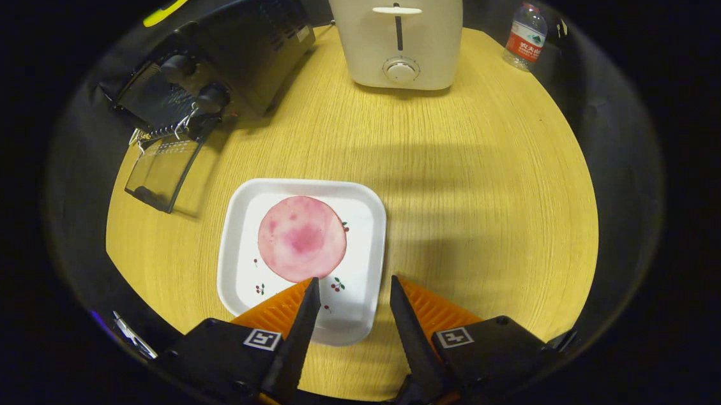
From this vantage point, how far off is the table at [486, 187], in inches? Just the number.
6.4
Camera distance of the point at [355, 61], in inches? Just the number.
6.9
What distance is there between the black toaster oven at [224, 66] and the point at [428, 242], in inches? Just the number.
10.5
distance camera the black toaster oven at [224, 66]
Use inches. Just the number.
4.7
Please tell me the depth of the point at [428, 242] as seen from the camera. Use inches. Just the number.
6.0
Give the depth of the white square plate at [243, 263] relative to the camera. Use inches. Just the number.
6.5
